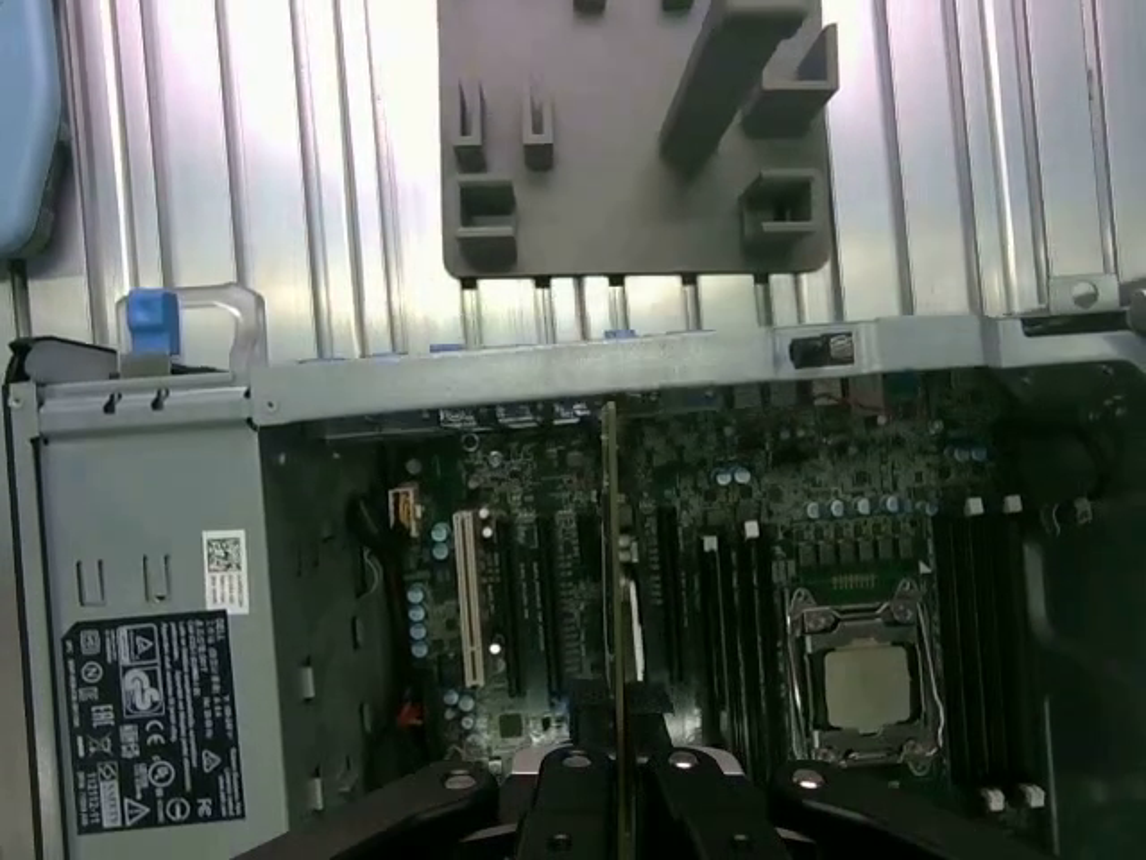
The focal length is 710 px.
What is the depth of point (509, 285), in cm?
38.1
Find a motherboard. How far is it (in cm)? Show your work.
Position in the image: (817, 533)
Opposite edges: (406, 635), (1014, 595)
Apparent size = √((1014 − 406)² + (635 − 595)²) = 609 px
True size ≈ 31.5 cm
Depth = focal length × true size ÷ apparent size = 710 × 31.5 ÷ 609 = 36.7 cm
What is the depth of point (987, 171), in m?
0.388
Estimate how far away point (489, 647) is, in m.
0.357
